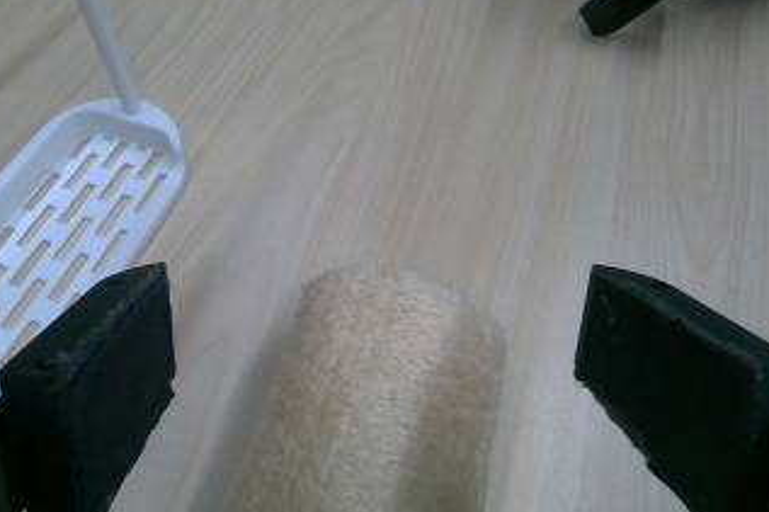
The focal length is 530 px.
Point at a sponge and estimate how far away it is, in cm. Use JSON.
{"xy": [360, 476], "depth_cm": 11.5}
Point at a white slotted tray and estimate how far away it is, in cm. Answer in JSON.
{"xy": [59, 224], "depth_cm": 21.9}
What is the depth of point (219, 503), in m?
0.166
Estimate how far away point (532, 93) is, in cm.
26.8
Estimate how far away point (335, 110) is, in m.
0.258
